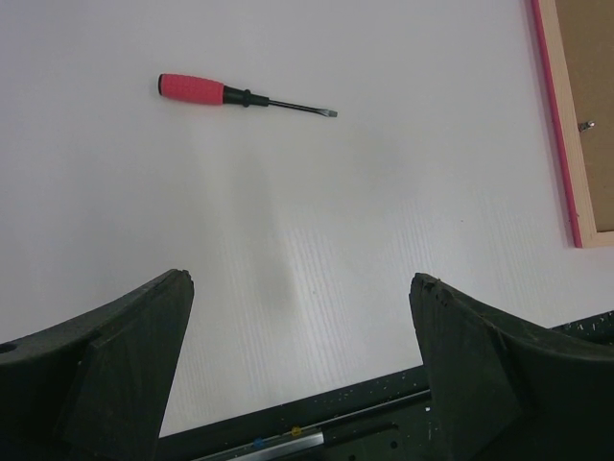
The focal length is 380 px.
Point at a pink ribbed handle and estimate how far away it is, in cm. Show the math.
Pixel: (186, 88)
Edges: (159, 85), (222, 93)
Apparent size = sqrt((222 - 159)^2 + (93 - 85)^2) = 64 px
True size: about 5.4 cm
Distance from the camera = focal length * true size / apparent size = 380 * 5.4 / 64 = 32.1 cm
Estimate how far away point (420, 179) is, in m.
0.37
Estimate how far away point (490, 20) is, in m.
0.39
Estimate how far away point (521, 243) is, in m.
0.38
